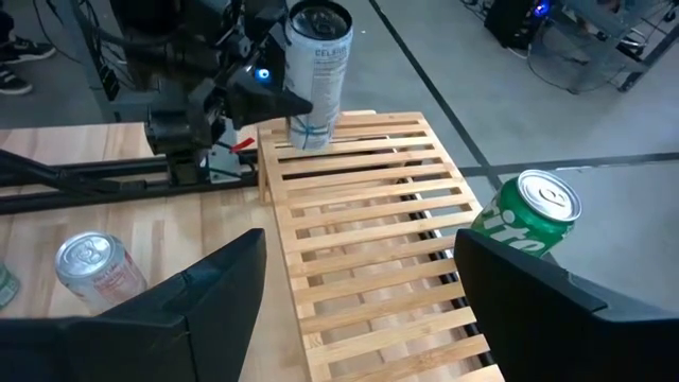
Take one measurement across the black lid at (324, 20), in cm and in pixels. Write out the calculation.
Actual span ≈ 5.0 cm
Endpoints: (291, 20), (350, 20)
Span in pixels = 350 - 291 = 59 px
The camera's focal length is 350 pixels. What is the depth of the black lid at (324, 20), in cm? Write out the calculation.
Distance = focal length · actual span / span in pixels = 350 · 5.0 / 59 = 29.7 cm
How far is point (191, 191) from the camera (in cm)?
56.9
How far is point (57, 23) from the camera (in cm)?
214.7
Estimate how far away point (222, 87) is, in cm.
30.7
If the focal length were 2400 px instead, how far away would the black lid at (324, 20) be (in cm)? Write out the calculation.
Distance = focal length · actual span / span in pixels = 2400 · 5.0 / 59 = 203.4 cm
